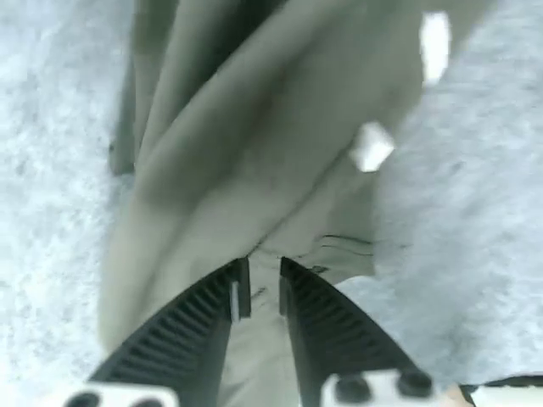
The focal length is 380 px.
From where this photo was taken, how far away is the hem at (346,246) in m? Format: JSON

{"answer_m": 0.196}

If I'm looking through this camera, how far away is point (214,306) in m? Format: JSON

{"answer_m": 0.108}

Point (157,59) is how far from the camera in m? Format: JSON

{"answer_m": 0.160}

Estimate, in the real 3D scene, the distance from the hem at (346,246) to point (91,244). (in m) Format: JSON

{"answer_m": 0.135}

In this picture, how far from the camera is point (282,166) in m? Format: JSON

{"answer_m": 0.173}

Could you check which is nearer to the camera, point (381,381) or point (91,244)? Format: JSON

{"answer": "point (381,381)"}

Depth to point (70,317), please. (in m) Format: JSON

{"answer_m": 0.224}

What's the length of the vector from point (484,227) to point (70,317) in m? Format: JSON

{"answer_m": 0.236}

